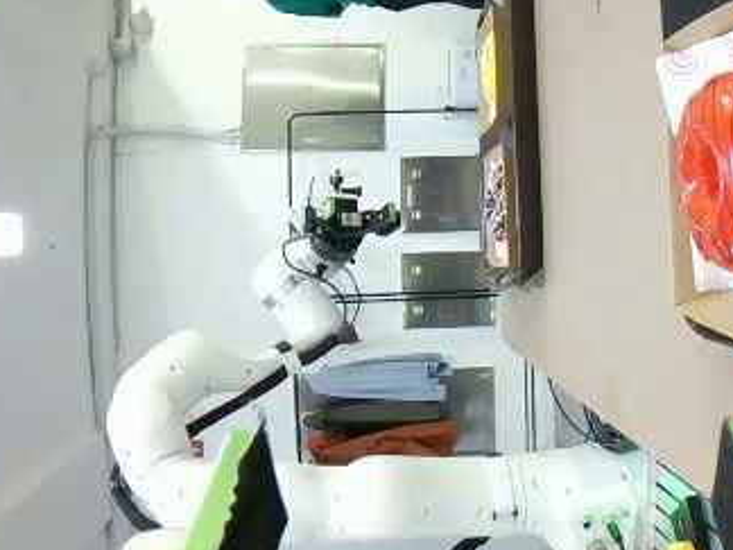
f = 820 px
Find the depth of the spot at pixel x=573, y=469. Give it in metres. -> 1.02
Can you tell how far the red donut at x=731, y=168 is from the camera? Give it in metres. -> 0.32
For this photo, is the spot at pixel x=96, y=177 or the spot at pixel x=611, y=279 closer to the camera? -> spot at pixel x=611, y=279
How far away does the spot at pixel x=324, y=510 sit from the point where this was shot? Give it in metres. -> 0.99
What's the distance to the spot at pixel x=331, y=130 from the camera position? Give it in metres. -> 4.29
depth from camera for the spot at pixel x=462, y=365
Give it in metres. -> 4.26
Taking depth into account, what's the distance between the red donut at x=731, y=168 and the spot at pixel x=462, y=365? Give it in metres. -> 3.98
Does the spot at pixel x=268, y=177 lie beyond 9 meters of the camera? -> no
